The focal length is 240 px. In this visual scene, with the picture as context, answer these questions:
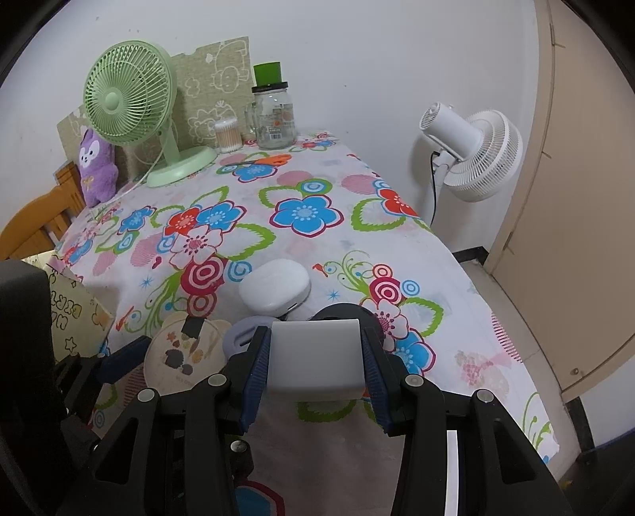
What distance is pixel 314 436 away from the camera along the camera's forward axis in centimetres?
12.0

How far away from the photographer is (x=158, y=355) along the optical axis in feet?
0.492

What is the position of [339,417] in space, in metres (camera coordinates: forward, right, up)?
(0.127, 0.014, -0.087)

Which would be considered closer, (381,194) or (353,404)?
(353,404)

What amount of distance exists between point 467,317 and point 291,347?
0.143m

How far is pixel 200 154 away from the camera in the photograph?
440 millimetres

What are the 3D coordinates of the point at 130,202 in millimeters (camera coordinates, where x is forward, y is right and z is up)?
(379, -377, 142)

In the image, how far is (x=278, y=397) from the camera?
0.344ft

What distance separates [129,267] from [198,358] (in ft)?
0.595

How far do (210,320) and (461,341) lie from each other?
0.195 metres

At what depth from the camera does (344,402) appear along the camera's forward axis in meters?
0.134

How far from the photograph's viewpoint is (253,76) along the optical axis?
43.1cm

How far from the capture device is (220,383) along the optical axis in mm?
75

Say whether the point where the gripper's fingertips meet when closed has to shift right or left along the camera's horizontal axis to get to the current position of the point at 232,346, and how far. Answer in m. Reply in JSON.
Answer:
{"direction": "left", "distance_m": 0.055}

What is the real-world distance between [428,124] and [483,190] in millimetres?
210

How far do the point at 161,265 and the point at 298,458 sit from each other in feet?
0.754

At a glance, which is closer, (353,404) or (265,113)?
(353,404)

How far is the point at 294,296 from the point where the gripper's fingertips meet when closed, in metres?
0.050

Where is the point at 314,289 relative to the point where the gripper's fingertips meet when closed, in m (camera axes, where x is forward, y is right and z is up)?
(0.067, -0.002, 0.022)

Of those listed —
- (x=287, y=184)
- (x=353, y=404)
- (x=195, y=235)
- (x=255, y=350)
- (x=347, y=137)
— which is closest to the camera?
(x=255, y=350)

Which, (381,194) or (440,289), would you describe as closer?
(440,289)

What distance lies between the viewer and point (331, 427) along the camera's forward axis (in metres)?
0.124

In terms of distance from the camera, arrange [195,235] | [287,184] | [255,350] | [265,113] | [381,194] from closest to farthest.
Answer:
[255,350] → [195,235] → [381,194] → [287,184] → [265,113]

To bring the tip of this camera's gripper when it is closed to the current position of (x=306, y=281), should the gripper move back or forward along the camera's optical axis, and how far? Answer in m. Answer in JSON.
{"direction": "forward", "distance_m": 0.052}

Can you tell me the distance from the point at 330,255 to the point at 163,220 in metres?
0.257

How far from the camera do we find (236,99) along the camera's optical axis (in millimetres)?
463

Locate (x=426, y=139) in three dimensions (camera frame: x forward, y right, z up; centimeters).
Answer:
(63.4, 35.2, 41.7)
